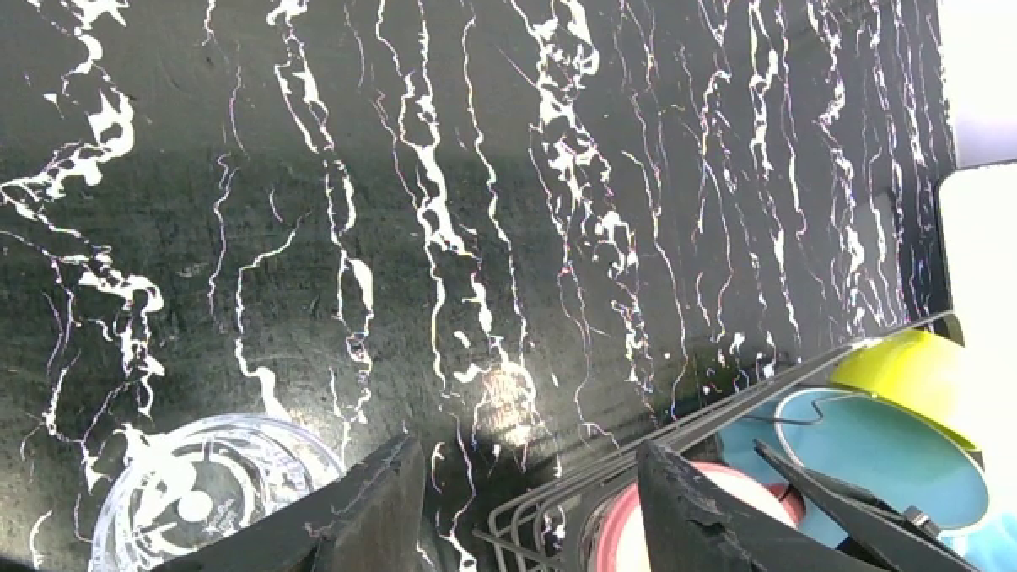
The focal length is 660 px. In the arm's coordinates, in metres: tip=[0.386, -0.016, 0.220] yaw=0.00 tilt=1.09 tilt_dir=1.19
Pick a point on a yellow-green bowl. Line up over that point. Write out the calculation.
Yellow-green bowl: at (916, 370)
Going straight down, the gripper lands at: (286, 439)
Offset right in the image ~ 0.387 m
Offset up in the image ~ 0.051 m
Image right, in the arm's axes = (cos(yaw), sin(yaw)) = (cos(0.00), sin(0.00)) = (1.000, 0.000)
Image up, in the arm's axes = (-sin(yaw), cos(yaw)) = (0.000, 1.000)
Move = offset right * image right + offset up * image up = 0.387 * (1.000, 0.000) + 0.051 * (0.000, 1.000) = (0.387, 0.051) m
New position = tip + move = (0.386, -0.016) + (0.387, 0.051) = (0.773, 0.035) m
Length of the move = sqrt(0.387**2 + 0.051**2) = 0.390 m
Lined up before the move (within 0.02 m)? 0.390 >= 0.02, so no
